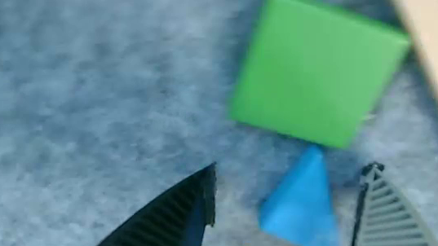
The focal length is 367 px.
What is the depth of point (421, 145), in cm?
11.3
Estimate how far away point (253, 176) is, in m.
0.122
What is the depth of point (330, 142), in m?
0.103
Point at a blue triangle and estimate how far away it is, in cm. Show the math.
Pixel: (303, 208)
Edge pixels: (259, 214), (332, 202)
Size in the image = √((332 − 259)² + (214 − 202)²) = 74 px
Actual size ≈ 2.4 cm
Distance = focal length × actual size ÷ size in the image = 367 × 2.4 ÷ 74 = 11.9 cm
